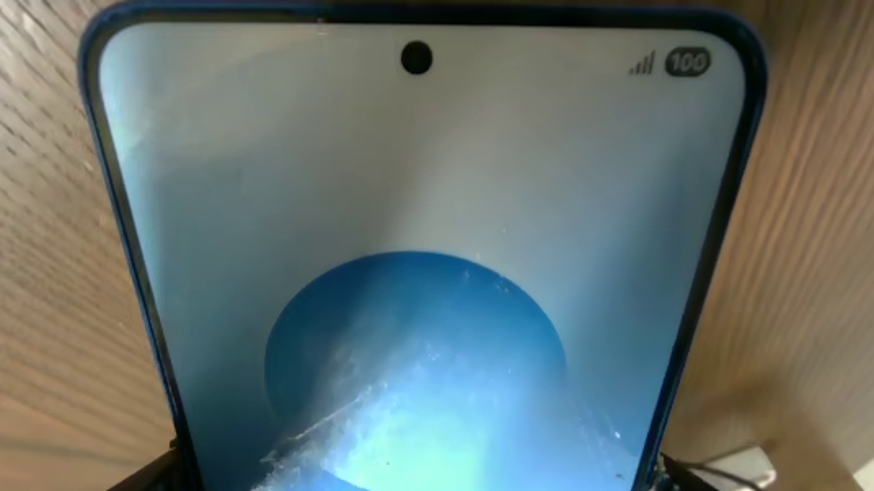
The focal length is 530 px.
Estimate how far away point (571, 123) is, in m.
0.06
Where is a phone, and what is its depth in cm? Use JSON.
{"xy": [424, 185], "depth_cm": 6.5}
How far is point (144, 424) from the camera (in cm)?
20.2
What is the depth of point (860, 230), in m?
0.21
